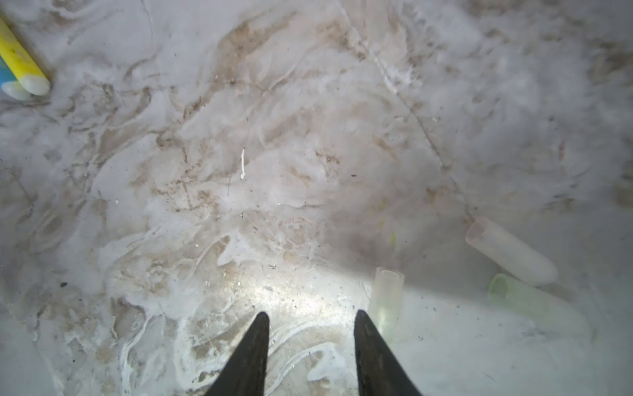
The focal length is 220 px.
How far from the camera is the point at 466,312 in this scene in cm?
12.5

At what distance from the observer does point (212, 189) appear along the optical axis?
6.11 inches

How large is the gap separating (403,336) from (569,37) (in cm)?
17.0

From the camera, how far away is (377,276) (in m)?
0.134

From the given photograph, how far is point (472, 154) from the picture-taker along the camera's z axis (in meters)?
0.121

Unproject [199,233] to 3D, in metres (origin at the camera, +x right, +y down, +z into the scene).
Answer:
(-0.080, 0.025, 0.159)

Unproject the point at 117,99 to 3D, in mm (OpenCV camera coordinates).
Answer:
(-147, -69, 168)

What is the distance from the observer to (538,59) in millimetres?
113

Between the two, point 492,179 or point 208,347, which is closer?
point 492,179

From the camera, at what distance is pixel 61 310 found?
0.191 m

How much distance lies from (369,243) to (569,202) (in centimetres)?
10.2

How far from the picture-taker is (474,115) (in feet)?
0.395

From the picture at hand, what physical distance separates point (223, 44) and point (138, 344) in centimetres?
22.1

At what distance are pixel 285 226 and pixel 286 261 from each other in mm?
22

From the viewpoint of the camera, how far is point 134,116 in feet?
0.545

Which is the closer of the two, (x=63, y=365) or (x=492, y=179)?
(x=492, y=179)

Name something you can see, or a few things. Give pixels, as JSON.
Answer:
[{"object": "clear cap", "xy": [387, 295]}]

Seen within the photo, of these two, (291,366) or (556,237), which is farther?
(291,366)
